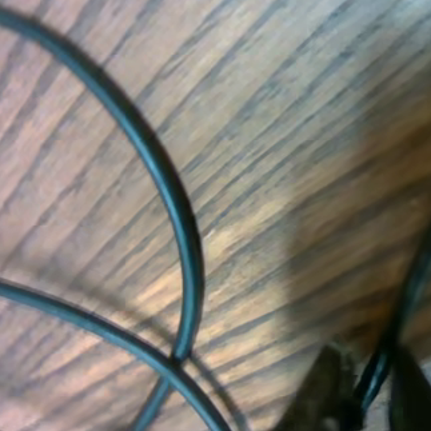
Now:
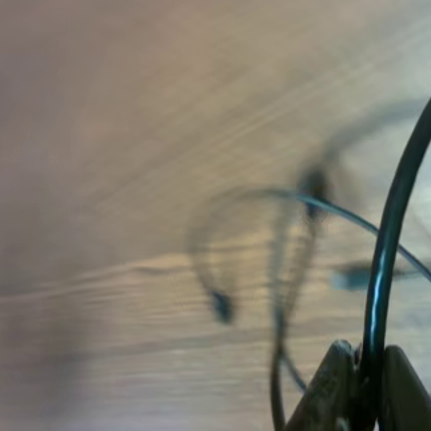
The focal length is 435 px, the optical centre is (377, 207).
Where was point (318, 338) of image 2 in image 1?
out of view
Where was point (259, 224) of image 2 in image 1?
out of view
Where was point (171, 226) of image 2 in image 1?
out of view
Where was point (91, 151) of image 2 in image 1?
out of view
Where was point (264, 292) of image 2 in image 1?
out of view
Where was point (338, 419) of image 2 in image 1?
on the gripper
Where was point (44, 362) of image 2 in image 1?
out of view
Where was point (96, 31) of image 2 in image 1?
out of view
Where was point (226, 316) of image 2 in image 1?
out of view
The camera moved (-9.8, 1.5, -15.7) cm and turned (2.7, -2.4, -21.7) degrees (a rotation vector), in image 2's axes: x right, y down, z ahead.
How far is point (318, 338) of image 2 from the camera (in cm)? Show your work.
Same point in image 1: out of view, so can't triangulate
Depth by eye ≈ 31.8 cm
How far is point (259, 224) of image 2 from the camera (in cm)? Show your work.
Same point in image 1: out of view, so can't triangulate
Depth by eye ≈ 31.9 cm
